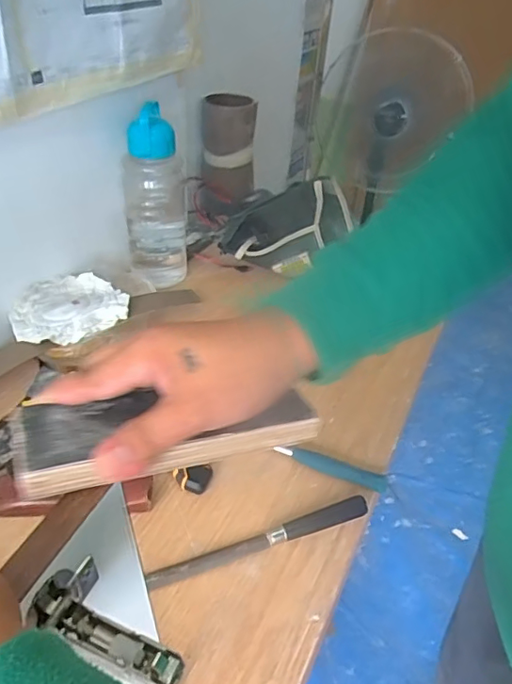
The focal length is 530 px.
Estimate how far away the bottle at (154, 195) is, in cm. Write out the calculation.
Endpoints: (147, 101), (161, 288)
True size ≈ 34.8 cm
Size in the image = √((161 − 147)² + (288 − 101)²) = 188 px
Distance from the camera = focal length × true size / size in the image = 530 × 34.8 / 188 = 98.1 cm
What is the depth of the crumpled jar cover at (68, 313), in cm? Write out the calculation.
Endpoints: (10, 324), (129, 295)
True size ≈ 20.0 cm
Size in the image = √((129 − 10)² + (324 − 295)²) = 122 px
Distance from the camera = focal length × true size / size in the image = 530 × 20.0 / 122 = 86.9 cm
